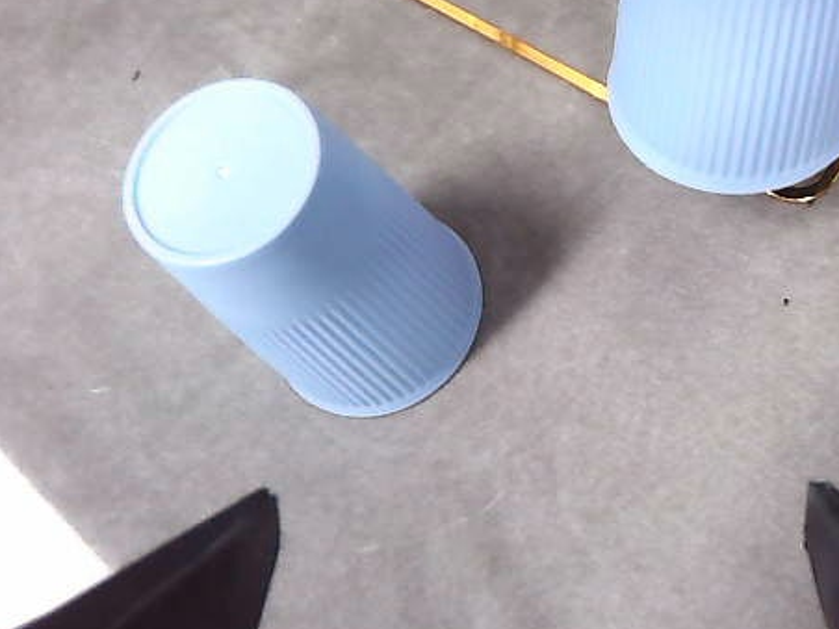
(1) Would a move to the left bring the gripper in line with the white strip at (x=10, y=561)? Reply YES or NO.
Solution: YES
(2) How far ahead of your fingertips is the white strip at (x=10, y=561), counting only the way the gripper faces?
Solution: 6.0 inches.
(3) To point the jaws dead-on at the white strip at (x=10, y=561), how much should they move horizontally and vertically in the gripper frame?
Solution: 7.8 inches left, then 5.0 inches down.
